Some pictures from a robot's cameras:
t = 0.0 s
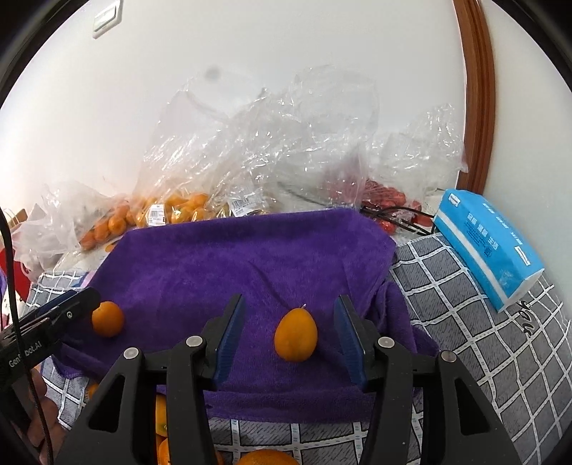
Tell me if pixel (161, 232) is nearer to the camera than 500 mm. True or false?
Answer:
true
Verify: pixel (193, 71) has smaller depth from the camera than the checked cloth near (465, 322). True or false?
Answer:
false
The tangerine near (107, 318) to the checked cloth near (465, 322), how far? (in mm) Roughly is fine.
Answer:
341 mm
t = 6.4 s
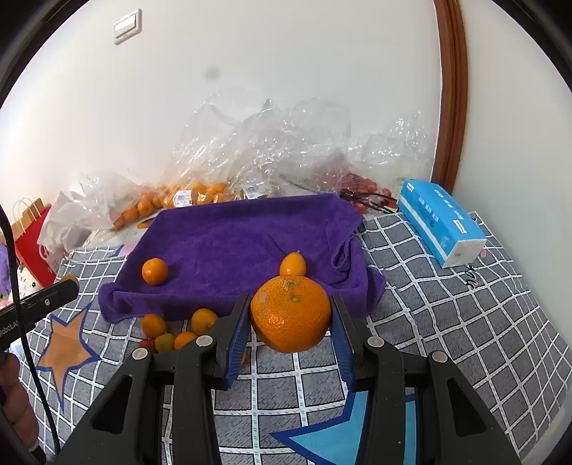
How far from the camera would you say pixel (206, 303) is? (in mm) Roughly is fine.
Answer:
217 mm
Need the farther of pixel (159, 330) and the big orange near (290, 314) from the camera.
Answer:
pixel (159, 330)
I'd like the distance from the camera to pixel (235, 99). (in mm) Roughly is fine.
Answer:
399 mm
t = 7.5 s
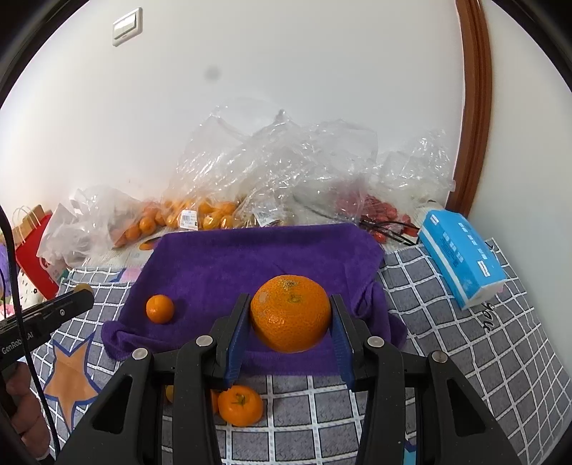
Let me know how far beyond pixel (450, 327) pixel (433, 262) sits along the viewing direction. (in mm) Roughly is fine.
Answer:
78 mm
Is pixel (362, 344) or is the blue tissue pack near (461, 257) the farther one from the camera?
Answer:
the blue tissue pack near (461, 257)
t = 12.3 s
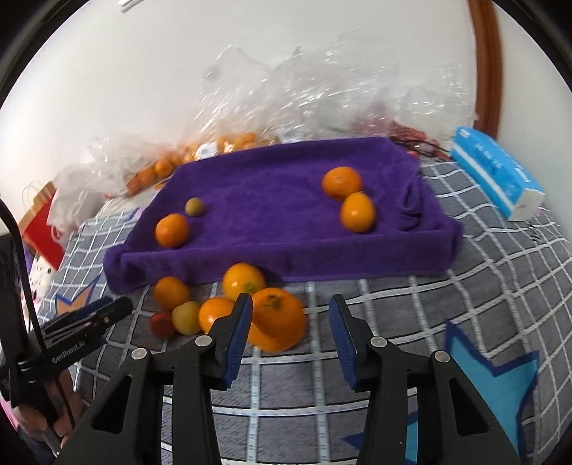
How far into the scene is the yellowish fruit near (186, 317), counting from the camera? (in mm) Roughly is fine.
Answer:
148 mm
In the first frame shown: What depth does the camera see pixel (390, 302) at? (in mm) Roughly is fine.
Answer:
152 mm
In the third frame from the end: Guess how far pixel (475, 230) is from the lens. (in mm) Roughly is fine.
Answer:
237 mm
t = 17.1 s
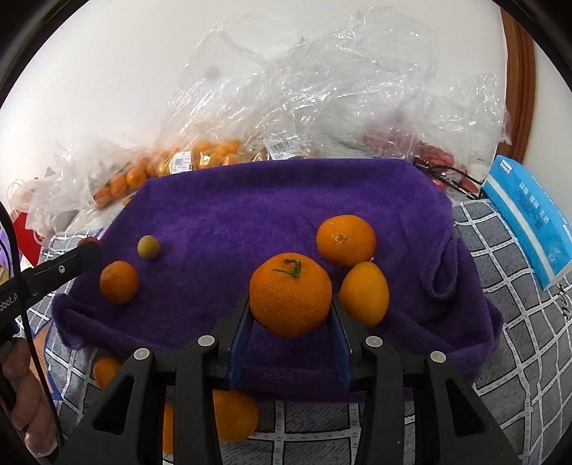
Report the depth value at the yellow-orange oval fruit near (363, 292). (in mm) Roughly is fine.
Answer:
117 mm
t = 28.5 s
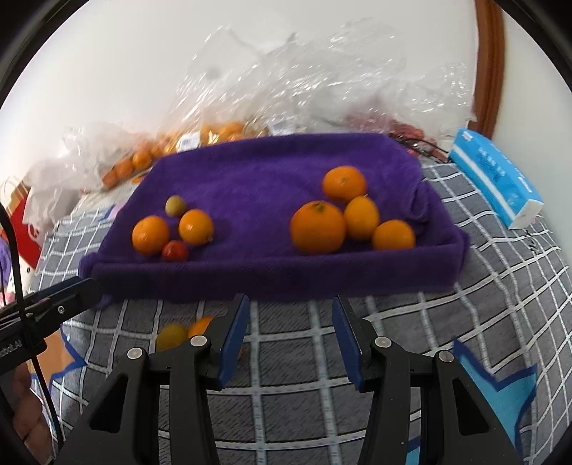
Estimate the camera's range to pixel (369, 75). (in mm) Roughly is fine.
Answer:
212 mm
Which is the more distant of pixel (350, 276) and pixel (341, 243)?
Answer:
pixel (341, 243)
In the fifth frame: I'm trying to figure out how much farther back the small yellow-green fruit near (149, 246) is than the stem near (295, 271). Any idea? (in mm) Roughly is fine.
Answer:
77 mm
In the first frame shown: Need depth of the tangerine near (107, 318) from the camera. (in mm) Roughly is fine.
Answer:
153 mm
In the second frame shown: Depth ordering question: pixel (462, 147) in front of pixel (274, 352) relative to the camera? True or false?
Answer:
false
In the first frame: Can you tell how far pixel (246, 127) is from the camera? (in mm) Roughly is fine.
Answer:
284 mm
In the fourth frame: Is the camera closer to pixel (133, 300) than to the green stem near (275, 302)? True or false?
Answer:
false
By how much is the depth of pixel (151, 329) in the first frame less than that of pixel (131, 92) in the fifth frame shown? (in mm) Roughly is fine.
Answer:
102 mm
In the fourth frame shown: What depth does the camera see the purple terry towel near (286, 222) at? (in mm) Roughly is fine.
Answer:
228 mm
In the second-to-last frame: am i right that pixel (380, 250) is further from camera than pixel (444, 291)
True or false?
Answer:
true
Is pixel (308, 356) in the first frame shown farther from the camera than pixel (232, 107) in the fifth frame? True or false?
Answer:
false
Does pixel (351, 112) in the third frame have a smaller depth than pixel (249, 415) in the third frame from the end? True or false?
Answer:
false
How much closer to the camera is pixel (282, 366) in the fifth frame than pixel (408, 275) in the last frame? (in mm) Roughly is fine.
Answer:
23 mm
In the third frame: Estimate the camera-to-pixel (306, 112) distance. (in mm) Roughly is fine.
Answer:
381 mm
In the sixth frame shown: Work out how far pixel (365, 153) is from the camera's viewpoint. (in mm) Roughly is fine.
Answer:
265 mm
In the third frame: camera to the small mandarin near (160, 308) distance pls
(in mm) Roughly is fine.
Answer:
237 mm
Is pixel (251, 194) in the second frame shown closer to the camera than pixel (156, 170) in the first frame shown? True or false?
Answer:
false
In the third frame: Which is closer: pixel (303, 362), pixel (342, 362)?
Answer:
pixel (342, 362)
